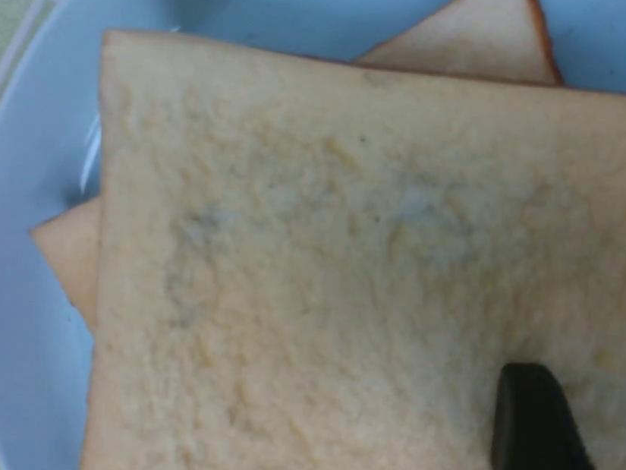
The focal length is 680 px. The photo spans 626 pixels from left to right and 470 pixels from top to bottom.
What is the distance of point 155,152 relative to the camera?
12.4 centimetres

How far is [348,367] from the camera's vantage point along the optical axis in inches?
4.60

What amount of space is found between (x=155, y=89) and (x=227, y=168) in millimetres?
19

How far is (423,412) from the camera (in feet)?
0.372

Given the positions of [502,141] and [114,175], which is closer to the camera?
[502,141]

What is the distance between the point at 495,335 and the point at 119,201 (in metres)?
0.070

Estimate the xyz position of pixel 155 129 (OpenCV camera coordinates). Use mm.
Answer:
(-27, -18, 124)

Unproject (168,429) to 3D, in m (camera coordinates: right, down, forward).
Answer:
(-0.026, 0.035, 0.126)

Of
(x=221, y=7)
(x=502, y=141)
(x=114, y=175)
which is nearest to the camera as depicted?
(x=502, y=141)

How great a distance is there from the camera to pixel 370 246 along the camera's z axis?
114 mm

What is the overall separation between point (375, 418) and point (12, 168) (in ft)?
0.326

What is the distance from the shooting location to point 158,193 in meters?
0.124

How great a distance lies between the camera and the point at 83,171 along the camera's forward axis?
163 mm

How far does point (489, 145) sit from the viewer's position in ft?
0.349

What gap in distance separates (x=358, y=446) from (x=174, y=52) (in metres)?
0.075

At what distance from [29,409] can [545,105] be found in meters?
0.134

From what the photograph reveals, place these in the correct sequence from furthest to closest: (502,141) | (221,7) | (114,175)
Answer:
(221,7) → (114,175) → (502,141)

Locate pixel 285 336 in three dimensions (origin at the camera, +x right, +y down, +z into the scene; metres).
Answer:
(-0.005, 0.018, 0.120)

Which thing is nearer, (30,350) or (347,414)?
(347,414)

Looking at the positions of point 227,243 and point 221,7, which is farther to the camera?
point 221,7

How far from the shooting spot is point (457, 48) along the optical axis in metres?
0.124

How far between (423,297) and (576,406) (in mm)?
30

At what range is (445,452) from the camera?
11.3 cm
